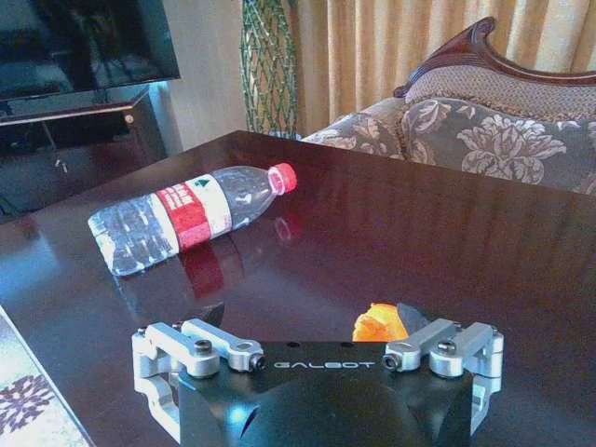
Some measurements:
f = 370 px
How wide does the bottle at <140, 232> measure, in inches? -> 2.3 in
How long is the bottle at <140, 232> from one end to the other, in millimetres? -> 204 mm
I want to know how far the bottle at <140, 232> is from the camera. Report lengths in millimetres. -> 314 mm
